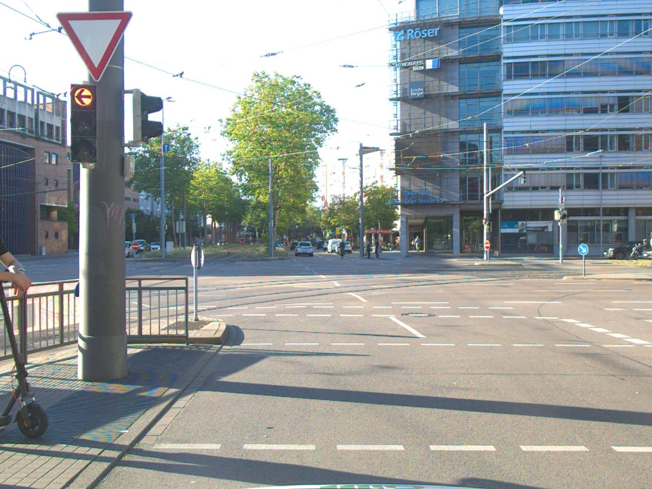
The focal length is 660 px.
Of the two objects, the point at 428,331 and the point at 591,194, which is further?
the point at 591,194

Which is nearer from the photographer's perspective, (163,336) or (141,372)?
(141,372)

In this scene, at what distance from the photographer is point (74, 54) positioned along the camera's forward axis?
7289 millimetres

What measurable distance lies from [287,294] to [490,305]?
6552 mm

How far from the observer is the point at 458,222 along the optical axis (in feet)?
205

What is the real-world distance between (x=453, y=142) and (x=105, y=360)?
5833 centimetres

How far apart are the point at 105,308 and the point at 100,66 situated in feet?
8.35

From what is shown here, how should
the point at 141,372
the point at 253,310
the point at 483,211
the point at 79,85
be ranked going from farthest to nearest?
the point at 483,211 → the point at 253,310 → the point at 141,372 → the point at 79,85

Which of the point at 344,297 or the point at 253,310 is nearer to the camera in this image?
the point at 253,310

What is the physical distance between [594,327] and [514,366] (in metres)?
4.81

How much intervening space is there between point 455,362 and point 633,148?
57309 millimetres

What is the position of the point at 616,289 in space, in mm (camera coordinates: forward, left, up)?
(20715, -9214, -1359)

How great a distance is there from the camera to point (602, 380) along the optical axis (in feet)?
24.6

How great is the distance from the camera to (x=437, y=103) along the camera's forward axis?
63.4 metres

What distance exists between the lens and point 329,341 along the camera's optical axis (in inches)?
407

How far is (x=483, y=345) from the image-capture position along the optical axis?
32.9ft

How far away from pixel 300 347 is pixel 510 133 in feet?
179

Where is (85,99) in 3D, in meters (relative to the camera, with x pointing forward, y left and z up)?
(6.91, 2.52, 1.44)

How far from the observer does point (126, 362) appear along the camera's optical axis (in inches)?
297

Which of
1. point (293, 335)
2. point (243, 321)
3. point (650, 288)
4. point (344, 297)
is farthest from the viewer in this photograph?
point (650, 288)

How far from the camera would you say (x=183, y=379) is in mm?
7469

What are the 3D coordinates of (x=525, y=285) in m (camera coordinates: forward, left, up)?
(22.22, -6.79, -1.34)

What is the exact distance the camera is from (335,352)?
9.25 metres
